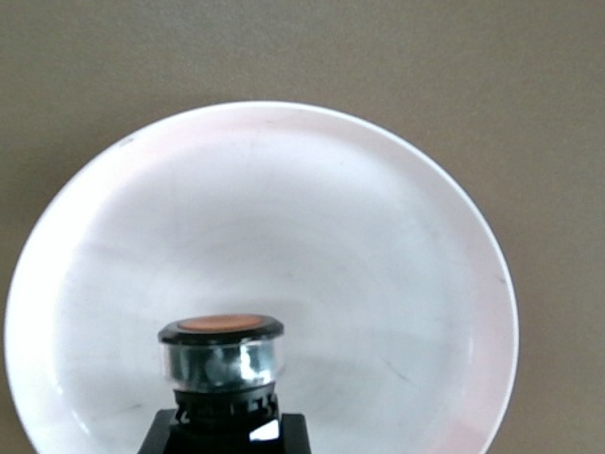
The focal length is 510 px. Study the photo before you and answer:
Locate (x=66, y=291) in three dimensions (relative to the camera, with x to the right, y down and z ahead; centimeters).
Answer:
(-8.7, 2.4, 18.2)

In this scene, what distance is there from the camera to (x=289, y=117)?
0.551 feet

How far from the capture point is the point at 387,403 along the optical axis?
0.676ft

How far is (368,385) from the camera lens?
204 millimetres

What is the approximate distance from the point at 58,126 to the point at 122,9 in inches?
1.82

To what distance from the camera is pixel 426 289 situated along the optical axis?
0.195m

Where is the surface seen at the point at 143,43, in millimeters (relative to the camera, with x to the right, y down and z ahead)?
(-55, -64, 177)

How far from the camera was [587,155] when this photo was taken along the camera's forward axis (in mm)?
198

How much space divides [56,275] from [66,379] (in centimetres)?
4.2

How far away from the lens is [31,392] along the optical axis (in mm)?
179

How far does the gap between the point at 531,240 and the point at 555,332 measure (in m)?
0.041

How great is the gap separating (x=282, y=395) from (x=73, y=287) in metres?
0.090

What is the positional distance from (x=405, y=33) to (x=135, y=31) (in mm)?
93

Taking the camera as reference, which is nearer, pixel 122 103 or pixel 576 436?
pixel 122 103

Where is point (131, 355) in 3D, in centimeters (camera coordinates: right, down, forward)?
(-6.7, 5.0, 19.3)

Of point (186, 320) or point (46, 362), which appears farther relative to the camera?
point (46, 362)

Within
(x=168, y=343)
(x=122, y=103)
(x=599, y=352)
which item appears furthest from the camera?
(x=599, y=352)

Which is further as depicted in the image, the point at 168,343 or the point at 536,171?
the point at 536,171

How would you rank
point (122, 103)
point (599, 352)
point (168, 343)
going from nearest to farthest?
point (168, 343) → point (122, 103) → point (599, 352)

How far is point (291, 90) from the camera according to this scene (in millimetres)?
185

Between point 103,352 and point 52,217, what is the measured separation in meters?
0.058

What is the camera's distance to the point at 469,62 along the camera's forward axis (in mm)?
188

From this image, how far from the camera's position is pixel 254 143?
175 mm
